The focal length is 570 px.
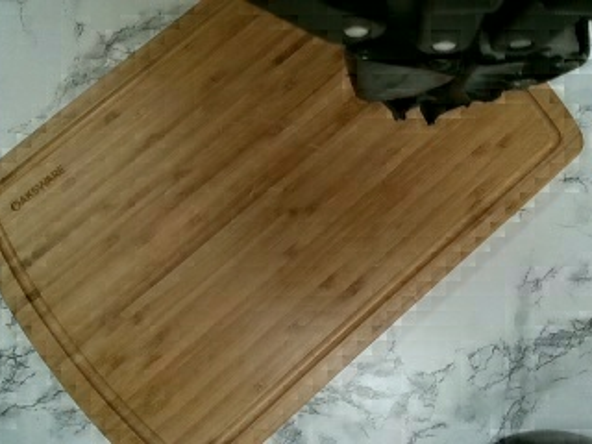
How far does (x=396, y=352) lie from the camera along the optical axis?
410 mm

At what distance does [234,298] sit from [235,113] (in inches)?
5.68

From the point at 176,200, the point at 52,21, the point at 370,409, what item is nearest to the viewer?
the point at 370,409

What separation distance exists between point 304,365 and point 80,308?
0.556 ft

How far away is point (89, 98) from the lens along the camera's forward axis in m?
0.46

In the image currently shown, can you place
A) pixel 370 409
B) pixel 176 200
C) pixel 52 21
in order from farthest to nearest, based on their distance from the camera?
pixel 52 21 → pixel 176 200 → pixel 370 409

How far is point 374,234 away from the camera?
1.382ft

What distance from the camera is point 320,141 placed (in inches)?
17.27

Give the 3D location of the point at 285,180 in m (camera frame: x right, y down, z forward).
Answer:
(-0.008, -0.032, 0.434)

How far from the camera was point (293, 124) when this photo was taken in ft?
1.45

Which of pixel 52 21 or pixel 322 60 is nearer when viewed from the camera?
pixel 322 60

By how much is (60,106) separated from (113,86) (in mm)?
52

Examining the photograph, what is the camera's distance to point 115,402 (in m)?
0.41

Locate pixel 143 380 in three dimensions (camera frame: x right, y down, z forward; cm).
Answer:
(-10.8, 11.2, 41.1)

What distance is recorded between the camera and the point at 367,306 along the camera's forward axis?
412mm

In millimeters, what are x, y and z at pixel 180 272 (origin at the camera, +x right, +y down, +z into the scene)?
(-85, 38, 426)

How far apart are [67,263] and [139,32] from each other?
204mm

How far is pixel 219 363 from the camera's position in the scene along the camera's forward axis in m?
0.41

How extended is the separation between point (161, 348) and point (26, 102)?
0.24 m

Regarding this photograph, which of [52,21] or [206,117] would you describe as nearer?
[206,117]

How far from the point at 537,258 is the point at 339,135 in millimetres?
175

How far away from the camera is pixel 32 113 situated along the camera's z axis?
47.7cm

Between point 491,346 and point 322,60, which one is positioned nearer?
point 491,346
